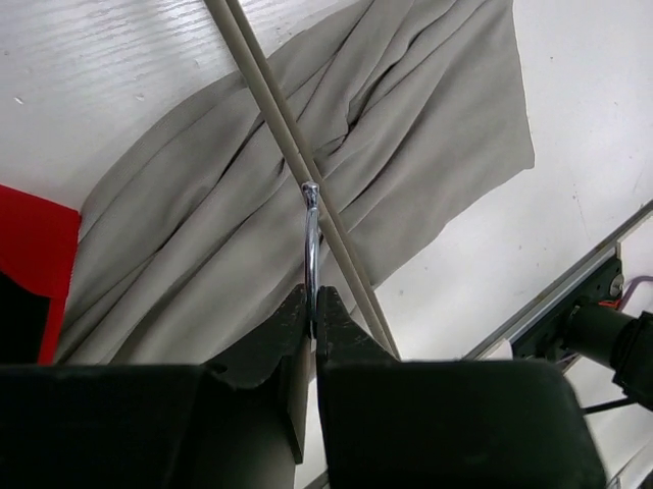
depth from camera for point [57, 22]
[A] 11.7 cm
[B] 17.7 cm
B

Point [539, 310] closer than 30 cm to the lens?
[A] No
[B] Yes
A

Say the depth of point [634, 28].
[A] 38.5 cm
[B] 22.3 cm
A

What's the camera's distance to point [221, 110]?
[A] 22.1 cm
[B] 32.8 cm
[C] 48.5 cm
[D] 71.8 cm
A

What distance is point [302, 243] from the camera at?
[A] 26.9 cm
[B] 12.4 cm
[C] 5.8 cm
A

